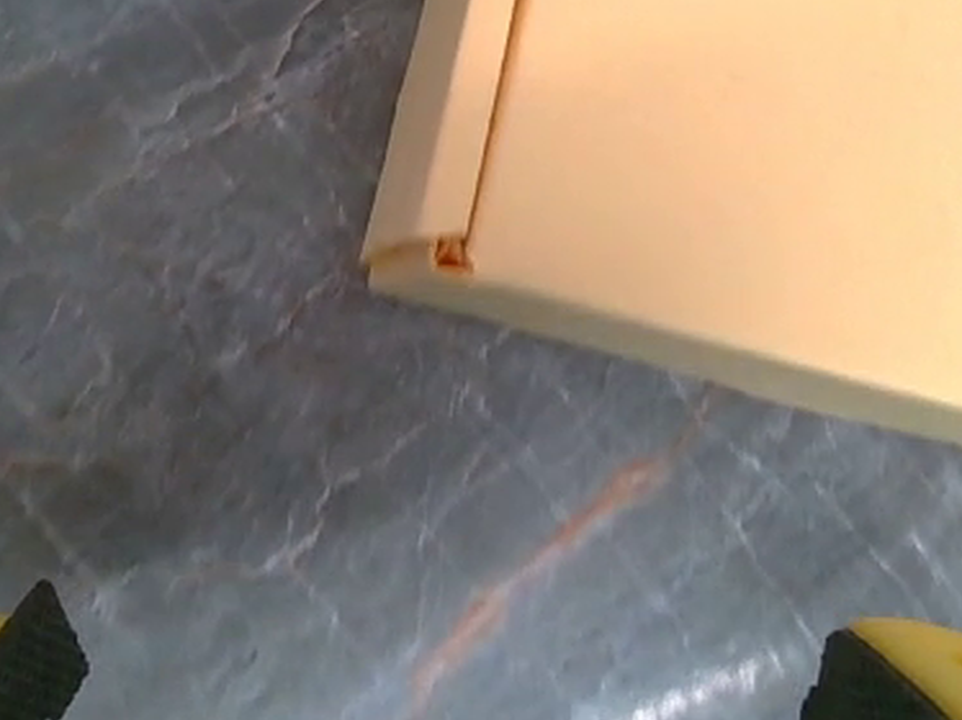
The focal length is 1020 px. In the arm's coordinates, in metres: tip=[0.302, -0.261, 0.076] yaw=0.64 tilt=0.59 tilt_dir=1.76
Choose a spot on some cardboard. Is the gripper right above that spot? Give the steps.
Cardboard: at (829, 81)
Where the gripper would land: (315, 549)
Gap right in the picture ≈ 0.061 m
Gap up in the picture ≈ 0.063 m
Picture right, in the arm's axes = (cos(yaw), sin(yaw)) = (cos(0.64), sin(0.64)) = (0.802, 0.597)
Picture up, in the arm's axes = (-sin(yaw), cos(yaw)) = (-0.597, 0.802)
Move = gap right × picture right + gap up × picture up = 0.061 × (0.802, 0.597) + 0.063 × (-0.597, 0.802) = (0.011, 0.087) m
New position = tip + move = (0.302, -0.261) + (0.011, 0.087) = (0.313, -0.174) m
Distance to move = √(0.011² + 0.087²) = 0.088 m
Lined up (within 0.02 m)? 0.088 ≥ 0.02, so no
